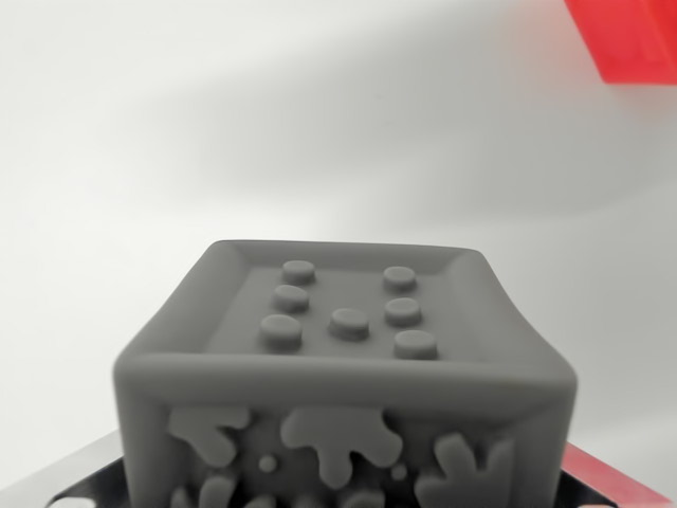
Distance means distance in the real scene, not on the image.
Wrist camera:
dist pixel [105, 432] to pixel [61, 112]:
15.0 cm
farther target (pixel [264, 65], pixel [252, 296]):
pixel [264, 65]
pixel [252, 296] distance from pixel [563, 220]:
17.8 cm
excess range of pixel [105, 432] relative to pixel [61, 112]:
4.3 cm
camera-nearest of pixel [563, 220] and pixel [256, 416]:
pixel [256, 416]
